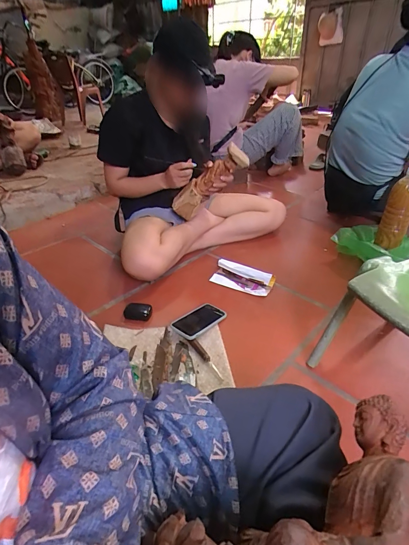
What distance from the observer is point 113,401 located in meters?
0.27

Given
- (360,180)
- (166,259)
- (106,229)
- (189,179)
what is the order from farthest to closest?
(106,229) > (360,180) > (189,179) > (166,259)

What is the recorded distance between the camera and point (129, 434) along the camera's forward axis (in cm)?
26.5

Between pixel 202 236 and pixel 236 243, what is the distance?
14.3cm

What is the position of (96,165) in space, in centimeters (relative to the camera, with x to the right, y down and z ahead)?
(-67.0, -66.4, 195.9)

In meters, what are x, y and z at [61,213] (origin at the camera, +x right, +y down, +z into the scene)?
(-0.657, -0.270, 1.455)

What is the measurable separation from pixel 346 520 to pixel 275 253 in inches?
36.79

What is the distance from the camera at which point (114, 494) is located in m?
0.22

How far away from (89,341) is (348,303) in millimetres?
542

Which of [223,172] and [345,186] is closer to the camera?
[223,172]

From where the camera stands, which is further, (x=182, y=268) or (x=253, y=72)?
(x=253, y=72)

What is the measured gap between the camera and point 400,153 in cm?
102.8

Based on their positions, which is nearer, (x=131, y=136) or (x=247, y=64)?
(x=131, y=136)

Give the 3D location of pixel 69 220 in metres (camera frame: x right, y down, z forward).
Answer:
(-0.605, -0.233, 1.413)

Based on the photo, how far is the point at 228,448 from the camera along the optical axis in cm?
38.1

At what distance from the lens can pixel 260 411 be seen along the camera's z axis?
0.42 metres

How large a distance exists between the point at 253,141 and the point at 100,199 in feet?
2.70

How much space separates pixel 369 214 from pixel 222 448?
1184mm

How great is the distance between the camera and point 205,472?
0.36m

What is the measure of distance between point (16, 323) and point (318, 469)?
0.38 m

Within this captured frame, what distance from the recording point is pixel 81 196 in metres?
1.54

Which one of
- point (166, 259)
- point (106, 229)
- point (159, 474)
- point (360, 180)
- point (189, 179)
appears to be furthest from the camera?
point (106, 229)

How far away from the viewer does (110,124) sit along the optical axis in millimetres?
1035
